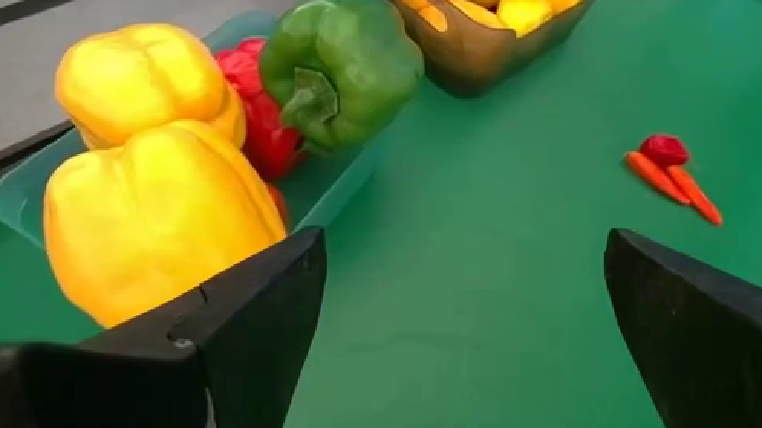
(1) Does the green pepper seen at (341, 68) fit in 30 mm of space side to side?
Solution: no
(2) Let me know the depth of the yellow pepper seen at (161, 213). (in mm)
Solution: Looks like 165 mm.
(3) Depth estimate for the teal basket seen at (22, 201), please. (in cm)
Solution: The depth is 23 cm.
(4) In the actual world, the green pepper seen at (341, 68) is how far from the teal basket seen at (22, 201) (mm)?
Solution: Around 159 mm, point to point.
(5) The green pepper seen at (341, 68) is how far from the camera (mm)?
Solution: About 228 mm.
